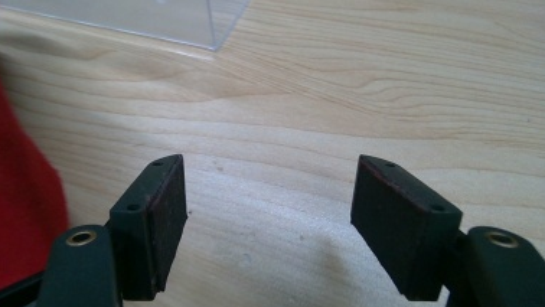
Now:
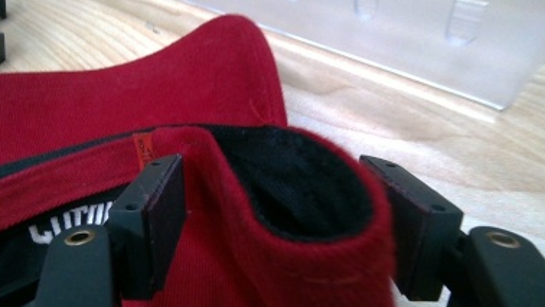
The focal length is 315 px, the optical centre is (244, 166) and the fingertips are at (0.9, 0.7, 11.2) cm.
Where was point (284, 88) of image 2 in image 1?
[58, 60]
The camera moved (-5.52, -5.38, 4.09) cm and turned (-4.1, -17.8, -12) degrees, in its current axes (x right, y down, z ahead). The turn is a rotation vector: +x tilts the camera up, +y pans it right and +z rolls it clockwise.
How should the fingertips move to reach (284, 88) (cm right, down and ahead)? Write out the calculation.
Match in image 1: (58, 60)
Lens distortion: small
With the camera's turn undone = (58, 60) rotated by (4.1, 17.8, 12) degrees = (194, 23)
Parallax in x = 194 - 284 = -90 px
Pixels from centre = 194 - 244 = -50 px
Depth = (focal length * move right - pixels from centre * move ahead) / parallax = (315 * (-5.52) - (-50) * 4.09) / (-90) = (-1738.8 - (-204.5)) / (-90) = -1534.3 / (-90) = 17.0 cm
Right of the camera = (x - centre x) * depth / focal length = (284 - 244) * 17.0 / 315 = 2.2 cm
Down from the camera = (y - centre y) * depth / focal length = (88 - 166) * 17.0 / 315 = -4.2 cm
From the fingertips = (right, down, depth) - fingertips = (2.2, -4.2, 17.0) - (0.9, 0.7, 11.2) = (1.3, -4.9, 5.8) cm
Is that point where the fingertips would close? no
